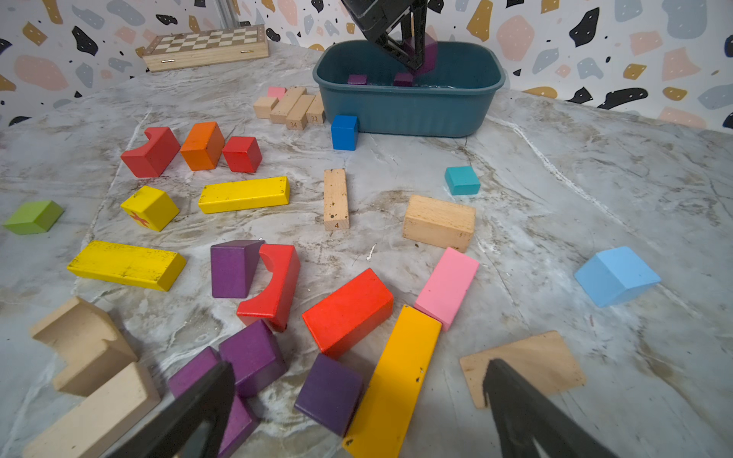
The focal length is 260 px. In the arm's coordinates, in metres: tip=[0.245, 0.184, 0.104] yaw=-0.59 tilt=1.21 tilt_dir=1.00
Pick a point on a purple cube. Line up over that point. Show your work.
Purple cube: pixel (326, 401)
Where the gripper would land: (368, 415)
Error right in the picture ≈ -0.023 m
Error up in the picture ≈ 0.004 m
Picture right, in the arm's axes = (cos(yaw), sin(yaw)) = (cos(-0.59), sin(-0.59)) = (0.831, -0.556)
Picture up, in the arm's axes = (-sin(yaw), cos(yaw)) = (0.556, 0.831)
Move = error right * picture right + error up * picture up = -0.023 * (0.831, -0.556) + 0.004 * (0.556, 0.831) = (-0.017, 0.016) m
Goal = tip + move = (0.245, 0.184) + (-0.017, 0.016) = (0.228, 0.200) m
Length of the move = sqrt((-0.017)^2 + 0.016^2) = 0.023 m
Lined up before the move (within 0.02 m)? 0.023 >= 0.02, so no
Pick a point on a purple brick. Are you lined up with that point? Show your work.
Purple brick: pixel (235, 256)
Where the gripper would land: (368, 415)
Error right in the picture ≈ -0.109 m
Error up in the picture ≈ 0.100 m
Picture right, in the arm's axes = (cos(yaw), sin(yaw)) = (cos(-0.59), sin(-0.59)) = (0.831, -0.556)
Picture up, in the arm's axes = (-sin(yaw), cos(yaw)) = (0.556, 0.831)
Move = error right * picture right + error up * picture up = -0.109 * (0.831, -0.556) + 0.100 * (0.556, 0.831) = (-0.035, 0.144) m
Goal = tip + move = (0.245, 0.184) + (-0.035, 0.144) = (0.210, 0.328) m
Length of the move = sqrt((-0.035)^2 + 0.144^2) = 0.148 m
Lined up (within 0.02 m)? 0.148 >= 0.02, so no
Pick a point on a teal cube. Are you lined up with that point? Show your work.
Teal cube: pixel (462, 178)
Where the gripper would land: (368, 415)
Error right in the picture ≈ 0.103 m
Error up in the picture ≈ 0.198 m
Picture right, in the arm's axes = (cos(yaw), sin(yaw)) = (cos(-0.59), sin(-0.59)) = (0.831, -0.556)
Picture up, in the arm's axes = (-sin(yaw), cos(yaw)) = (0.556, 0.831)
Move = error right * picture right + error up * picture up = 0.103 * (0.831, -0.556) + 0.198 * (0.556, 0.831) = (0.196, 0.107) m
Goal = tip + move = (0.245, 0.184) + (0.196, 0.107) = (0.441, 0.291) m
Length of the move = sqrt(0.196^2 + 0.107^2) = 0.223 m
Lined up (within 0.02 m)? 0.223 >= 0.02, so no
